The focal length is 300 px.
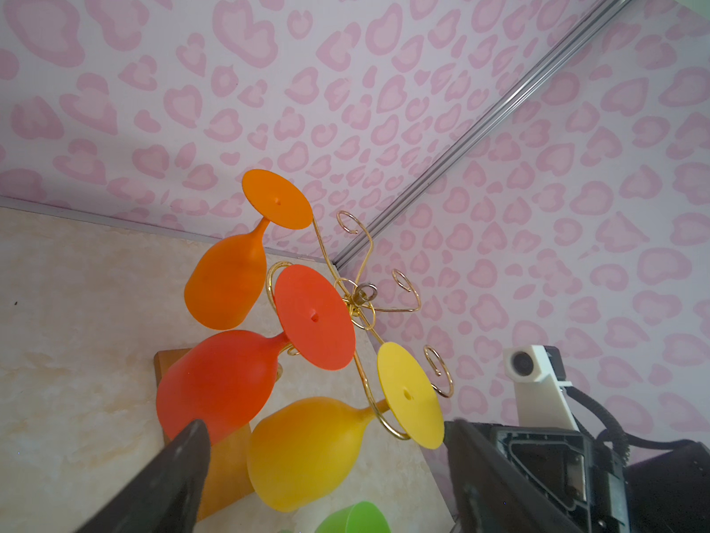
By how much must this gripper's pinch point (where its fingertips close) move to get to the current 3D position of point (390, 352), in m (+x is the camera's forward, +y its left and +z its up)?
(0.152, -0.037, -0.014)

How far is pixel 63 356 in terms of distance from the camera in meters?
0.34

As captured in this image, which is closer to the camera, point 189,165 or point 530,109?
point 189,165

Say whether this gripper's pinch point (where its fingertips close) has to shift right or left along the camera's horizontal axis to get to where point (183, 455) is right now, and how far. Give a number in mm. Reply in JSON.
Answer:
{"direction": "left", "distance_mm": 35}

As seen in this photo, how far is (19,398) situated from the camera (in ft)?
0.97

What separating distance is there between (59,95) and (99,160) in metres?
0.10

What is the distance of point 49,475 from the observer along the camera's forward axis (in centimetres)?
28.5

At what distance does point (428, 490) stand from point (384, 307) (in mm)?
451

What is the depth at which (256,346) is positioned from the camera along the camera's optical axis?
23.5cm

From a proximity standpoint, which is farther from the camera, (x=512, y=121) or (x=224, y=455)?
(x=512, y=121)

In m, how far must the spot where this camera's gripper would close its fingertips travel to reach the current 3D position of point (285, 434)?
0.20

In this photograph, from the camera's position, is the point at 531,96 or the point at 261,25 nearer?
the point at 261,25

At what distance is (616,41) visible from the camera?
2.317 feet

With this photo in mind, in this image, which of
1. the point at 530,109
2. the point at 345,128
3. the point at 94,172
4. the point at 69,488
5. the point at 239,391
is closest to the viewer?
the point at 239,391

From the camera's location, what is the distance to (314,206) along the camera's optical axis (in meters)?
0.78

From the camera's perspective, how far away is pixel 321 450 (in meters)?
0.25

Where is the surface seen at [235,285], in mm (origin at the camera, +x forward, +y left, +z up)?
(316, 132, -20)

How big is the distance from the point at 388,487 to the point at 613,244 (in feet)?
2.20

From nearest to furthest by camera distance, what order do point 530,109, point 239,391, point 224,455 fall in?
point 239,391 → point 224,455 → point 530,109

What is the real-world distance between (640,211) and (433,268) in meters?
0.43

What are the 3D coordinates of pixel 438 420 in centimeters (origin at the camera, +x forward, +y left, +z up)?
(24.4, -6.5, -11.4)

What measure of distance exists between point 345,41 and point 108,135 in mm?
403

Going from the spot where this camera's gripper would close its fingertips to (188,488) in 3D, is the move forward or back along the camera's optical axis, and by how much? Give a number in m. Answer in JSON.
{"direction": "back", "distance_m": 0.017}

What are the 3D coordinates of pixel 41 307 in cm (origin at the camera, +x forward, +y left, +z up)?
(35.5, 41.6, -5.1)

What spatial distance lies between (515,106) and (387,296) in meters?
0.58

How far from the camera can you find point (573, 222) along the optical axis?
2.371ft

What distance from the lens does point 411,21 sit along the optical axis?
53.4 centimetres
